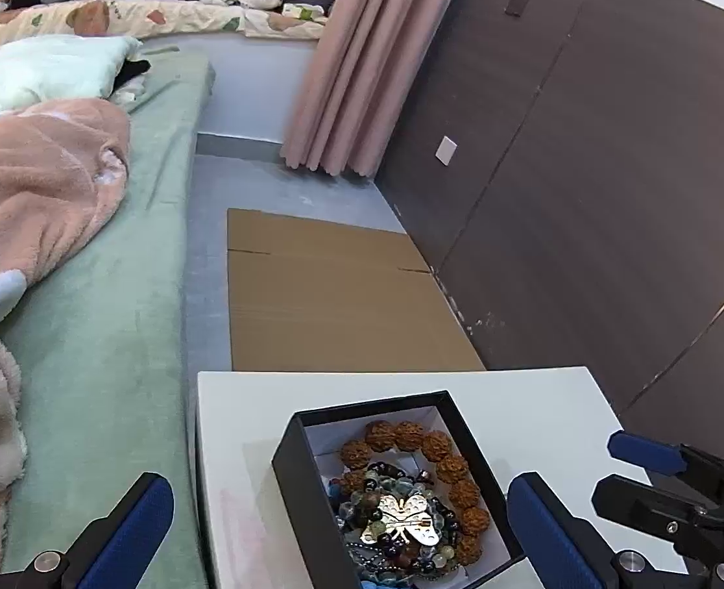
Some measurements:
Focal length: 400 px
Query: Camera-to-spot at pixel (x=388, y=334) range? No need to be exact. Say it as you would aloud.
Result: One hundred five centimetres
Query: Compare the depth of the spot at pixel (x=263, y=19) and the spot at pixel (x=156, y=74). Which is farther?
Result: The spot at pixel (x=263, y=19)
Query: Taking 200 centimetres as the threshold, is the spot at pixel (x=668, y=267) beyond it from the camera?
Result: No
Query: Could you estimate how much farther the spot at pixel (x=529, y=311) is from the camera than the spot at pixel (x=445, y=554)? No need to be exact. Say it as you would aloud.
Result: Seventy-nine centimetres
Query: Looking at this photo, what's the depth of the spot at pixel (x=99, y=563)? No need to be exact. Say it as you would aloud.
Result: Five centimetres
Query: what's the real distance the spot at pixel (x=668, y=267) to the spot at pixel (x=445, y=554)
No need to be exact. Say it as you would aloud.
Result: Seventy-five centimetres
